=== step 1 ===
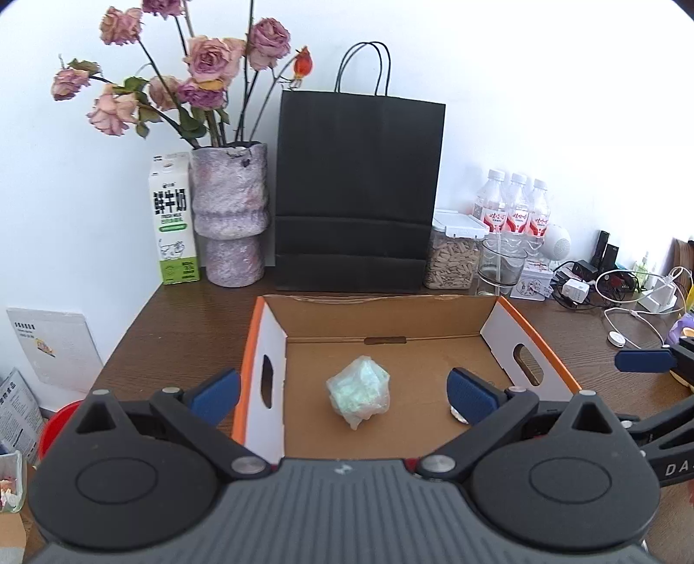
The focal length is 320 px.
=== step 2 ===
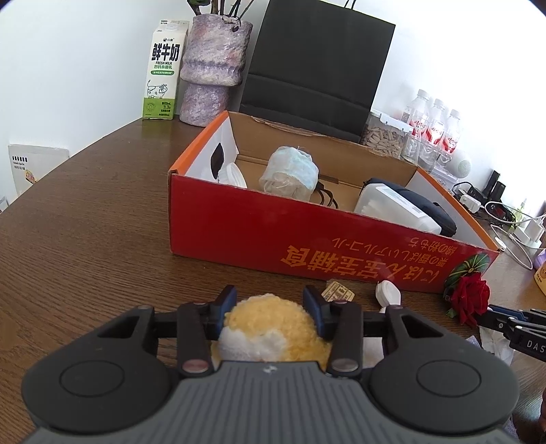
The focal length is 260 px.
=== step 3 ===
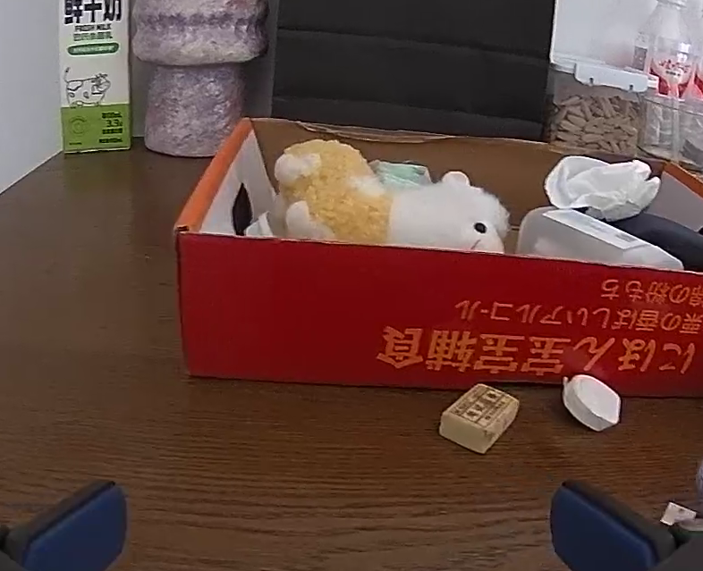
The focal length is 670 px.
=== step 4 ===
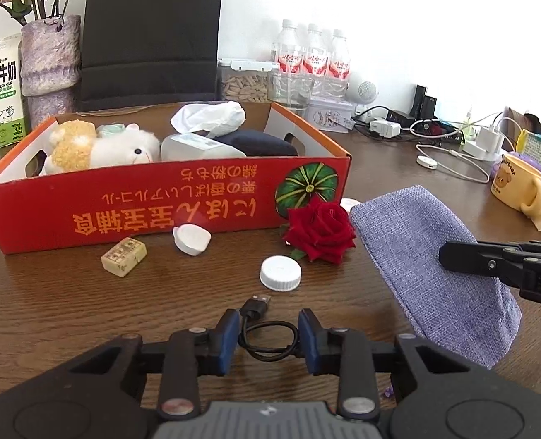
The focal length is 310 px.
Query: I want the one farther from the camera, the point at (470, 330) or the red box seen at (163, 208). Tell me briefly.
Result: Looks like the red box seen at (163, 208).
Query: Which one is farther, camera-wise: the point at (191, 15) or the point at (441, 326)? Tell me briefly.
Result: The point at (191, 15), by depth.
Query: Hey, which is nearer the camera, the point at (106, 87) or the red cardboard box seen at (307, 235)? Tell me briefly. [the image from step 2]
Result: The red cardboard box seen at (307, 235) is in front.
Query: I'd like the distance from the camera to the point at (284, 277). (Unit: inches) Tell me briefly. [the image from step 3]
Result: It's about 10.8 inches away.
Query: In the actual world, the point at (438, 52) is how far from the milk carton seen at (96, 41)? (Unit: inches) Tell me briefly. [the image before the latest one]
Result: Around 13.2 inches, point to point.
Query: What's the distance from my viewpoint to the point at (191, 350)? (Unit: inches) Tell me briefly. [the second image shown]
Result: Somewhere near 2.6 inches.
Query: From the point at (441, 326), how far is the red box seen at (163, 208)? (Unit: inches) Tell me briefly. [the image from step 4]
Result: Looks like 8.6 inches.
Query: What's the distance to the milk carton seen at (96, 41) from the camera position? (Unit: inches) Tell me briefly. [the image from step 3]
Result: Approximately 23.7 inches.
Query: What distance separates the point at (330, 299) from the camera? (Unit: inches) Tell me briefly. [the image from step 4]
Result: Approximately 8.5 inches.
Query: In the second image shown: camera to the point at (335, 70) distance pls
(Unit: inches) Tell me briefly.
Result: The point at (335, 70) sits about 16.4 inches away.
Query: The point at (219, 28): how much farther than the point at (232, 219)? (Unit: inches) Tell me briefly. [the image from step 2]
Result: 7.7 inches farther.
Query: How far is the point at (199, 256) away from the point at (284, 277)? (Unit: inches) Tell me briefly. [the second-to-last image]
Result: 1.4 inches or so.
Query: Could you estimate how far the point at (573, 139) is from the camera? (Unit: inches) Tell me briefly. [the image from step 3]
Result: The depth is 24.7 inches.
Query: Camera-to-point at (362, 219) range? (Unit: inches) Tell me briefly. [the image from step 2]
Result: Its depth is about 6.6 inches.
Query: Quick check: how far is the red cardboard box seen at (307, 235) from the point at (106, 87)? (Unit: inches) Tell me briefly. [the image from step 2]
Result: Roughly 28.0 inches in a straight line.
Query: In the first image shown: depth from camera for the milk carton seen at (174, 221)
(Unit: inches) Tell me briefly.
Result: I'd estimate 19.6 inches.
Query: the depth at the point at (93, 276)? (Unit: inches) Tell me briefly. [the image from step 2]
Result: It's roughly 6.1 inches from the lens.
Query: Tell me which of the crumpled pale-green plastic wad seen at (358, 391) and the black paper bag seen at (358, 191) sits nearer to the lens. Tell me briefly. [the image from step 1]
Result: The crumpled pale-green plastic wad is the nearer one.
